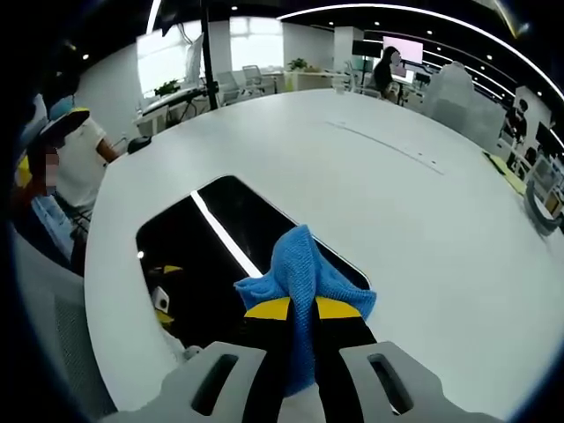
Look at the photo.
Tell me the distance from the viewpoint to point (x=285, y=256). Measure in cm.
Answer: 12.2 cm
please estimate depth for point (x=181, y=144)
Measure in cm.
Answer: 36.3 cm
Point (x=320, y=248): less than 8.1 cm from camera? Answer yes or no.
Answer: no
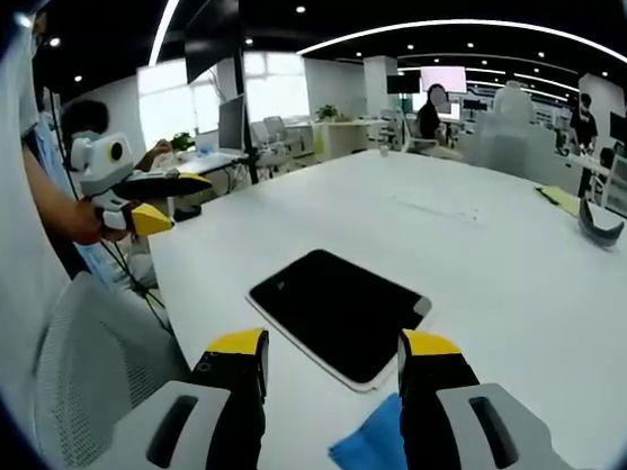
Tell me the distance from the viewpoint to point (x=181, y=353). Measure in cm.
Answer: 26.7 cm
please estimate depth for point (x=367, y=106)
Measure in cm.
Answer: 565.4 cm
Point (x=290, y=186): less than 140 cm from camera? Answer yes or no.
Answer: yes
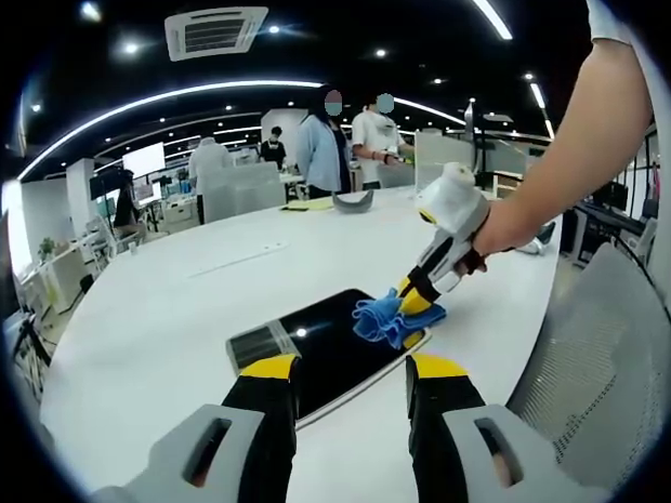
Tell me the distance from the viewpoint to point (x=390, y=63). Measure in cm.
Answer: 326.4 cm
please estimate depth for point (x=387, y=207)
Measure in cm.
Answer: 100.6 cm
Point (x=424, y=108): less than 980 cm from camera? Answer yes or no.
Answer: yes
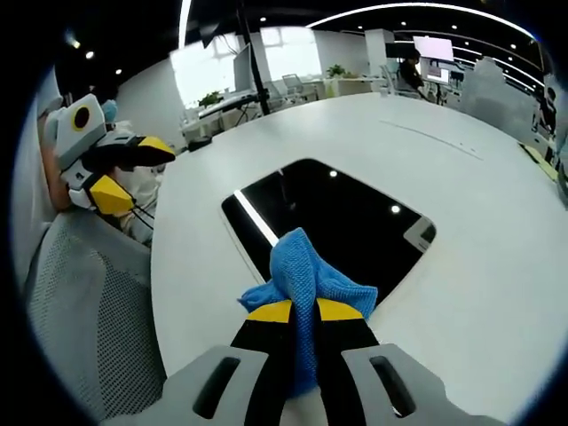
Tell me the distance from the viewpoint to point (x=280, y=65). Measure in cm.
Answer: 339.4 cm
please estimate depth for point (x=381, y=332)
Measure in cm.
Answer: 10.4 cm
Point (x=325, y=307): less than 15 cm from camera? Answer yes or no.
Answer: yes
